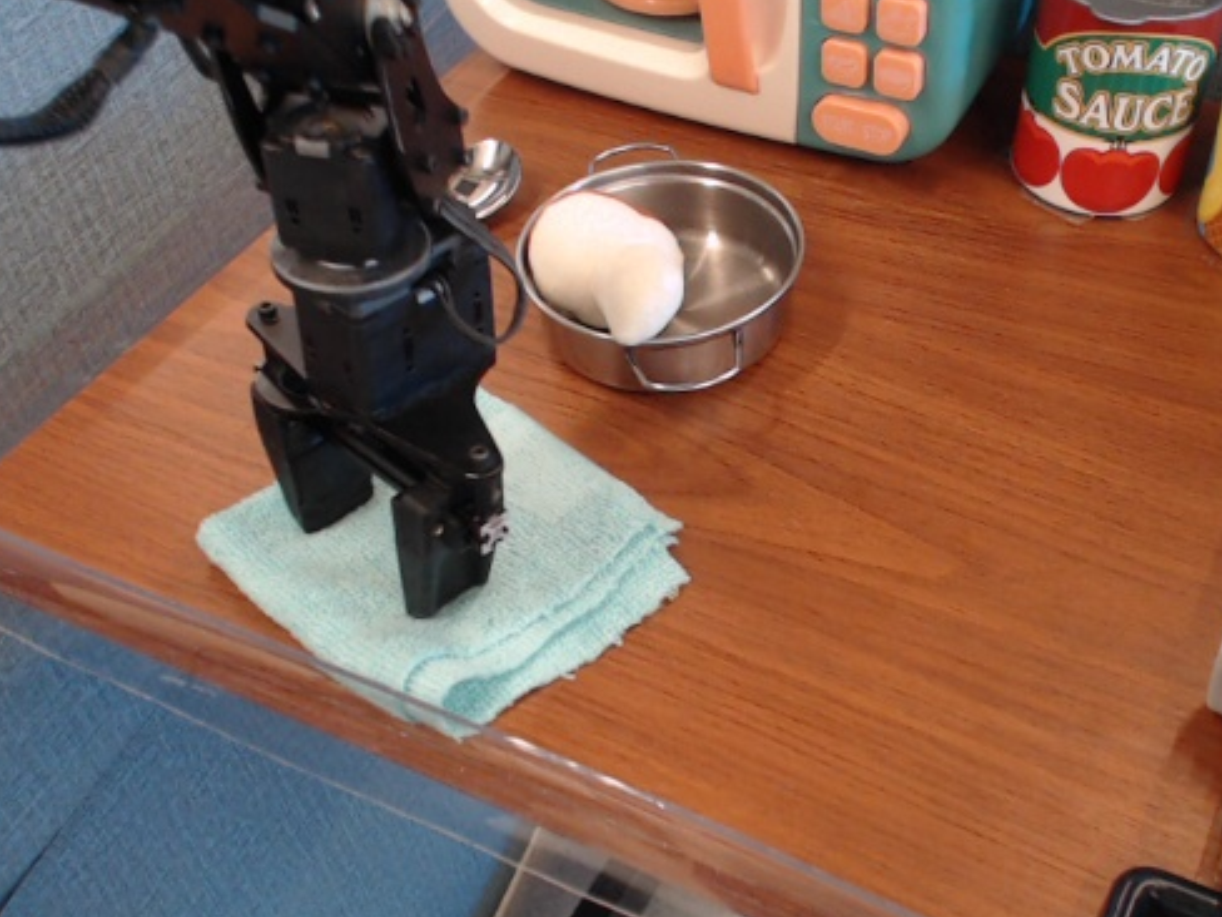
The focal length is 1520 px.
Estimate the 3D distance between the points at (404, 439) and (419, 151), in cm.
7.7
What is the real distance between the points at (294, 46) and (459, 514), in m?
0.133
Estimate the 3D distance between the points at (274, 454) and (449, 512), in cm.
7.4
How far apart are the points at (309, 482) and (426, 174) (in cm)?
12.2
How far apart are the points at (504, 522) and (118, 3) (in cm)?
16.0
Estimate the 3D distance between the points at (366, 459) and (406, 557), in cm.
3.2
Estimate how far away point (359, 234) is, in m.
0.376
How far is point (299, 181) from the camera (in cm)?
37.0
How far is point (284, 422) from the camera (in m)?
0.440
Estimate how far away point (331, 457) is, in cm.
46.1
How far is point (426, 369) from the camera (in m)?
0.417
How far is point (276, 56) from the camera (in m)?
0.340
